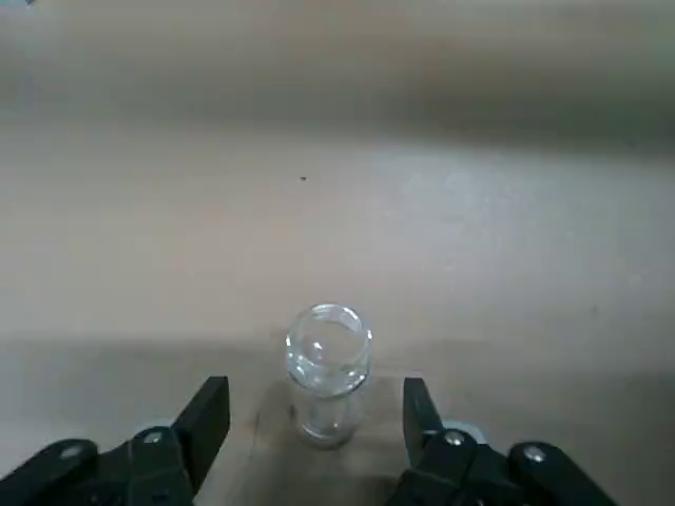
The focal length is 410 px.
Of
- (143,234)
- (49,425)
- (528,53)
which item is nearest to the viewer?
(49,425)

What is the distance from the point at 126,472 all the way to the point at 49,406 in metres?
0.112

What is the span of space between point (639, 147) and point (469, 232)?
0.483 ft

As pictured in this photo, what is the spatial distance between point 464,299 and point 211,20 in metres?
0.321

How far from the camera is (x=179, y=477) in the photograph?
0.082 m

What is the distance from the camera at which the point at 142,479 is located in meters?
0.080

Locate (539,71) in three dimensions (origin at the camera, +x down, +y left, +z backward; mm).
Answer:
(-147, -157, -318)

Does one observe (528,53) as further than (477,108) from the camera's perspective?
Yes

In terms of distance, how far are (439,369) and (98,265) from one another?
0.176m

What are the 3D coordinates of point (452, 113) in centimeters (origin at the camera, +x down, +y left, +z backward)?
(-10.2, -7.9, -28.4)

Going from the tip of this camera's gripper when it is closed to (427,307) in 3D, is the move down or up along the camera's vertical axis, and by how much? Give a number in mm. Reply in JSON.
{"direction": "up", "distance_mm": 27}

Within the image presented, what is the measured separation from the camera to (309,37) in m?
0.337

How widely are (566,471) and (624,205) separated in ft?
0.681

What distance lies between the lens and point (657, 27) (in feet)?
1.178

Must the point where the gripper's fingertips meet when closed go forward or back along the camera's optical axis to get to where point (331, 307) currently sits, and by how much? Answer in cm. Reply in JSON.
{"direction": "back", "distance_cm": 3.7}

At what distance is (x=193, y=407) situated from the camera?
0.121m

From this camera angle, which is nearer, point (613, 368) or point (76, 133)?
point (613, 368)

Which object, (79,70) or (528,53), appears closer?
(79,70)

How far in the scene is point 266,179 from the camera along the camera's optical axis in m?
0.244

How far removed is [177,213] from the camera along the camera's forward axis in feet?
0.750

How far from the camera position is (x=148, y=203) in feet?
0.761

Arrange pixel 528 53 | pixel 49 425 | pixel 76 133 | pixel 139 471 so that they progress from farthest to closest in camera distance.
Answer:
pixel 528 53 → pixel 76 133 → pixel 49 425 → pixel 139 471

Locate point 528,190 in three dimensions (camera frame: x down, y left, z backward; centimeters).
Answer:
(-4.1, -11.4, -24.5)

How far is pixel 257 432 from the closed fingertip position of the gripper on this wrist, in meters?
0.033

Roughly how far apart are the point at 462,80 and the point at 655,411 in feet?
0.801

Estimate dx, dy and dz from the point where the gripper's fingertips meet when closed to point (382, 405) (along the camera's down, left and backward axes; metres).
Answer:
(0.011, -0.026, -0.017)

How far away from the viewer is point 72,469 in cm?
9.3
